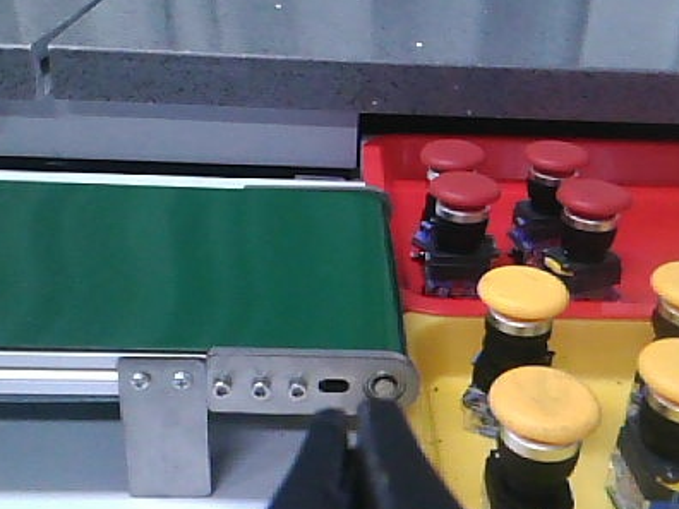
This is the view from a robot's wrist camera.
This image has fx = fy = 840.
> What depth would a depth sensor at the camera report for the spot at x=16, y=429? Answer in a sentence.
Relative to the camera, the spot at x=16, y=429 sits at a depth of 0.38 meters.
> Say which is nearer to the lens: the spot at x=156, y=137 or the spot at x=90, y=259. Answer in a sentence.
Comparing how far the spot at x=156, y=137 and the spot at x=90, y=259 are from the camera, the nearer is the spot at x=90, y=259.
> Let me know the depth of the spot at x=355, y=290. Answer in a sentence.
The spot at x=355, y=290 appears at a camera distance of 0.37 meters.
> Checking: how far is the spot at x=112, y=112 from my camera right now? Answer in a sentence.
The estimated depth of the spot at x=112, y=112 from the camera is 0.61 meters.
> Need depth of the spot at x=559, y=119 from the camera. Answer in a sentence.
The spot at x=559, y=119 appears at a camera distance of 0.61 meters.
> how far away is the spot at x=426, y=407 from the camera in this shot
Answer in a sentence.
The z-distance from the camera to the spot at x=426, y=407 is 0.39 meters.
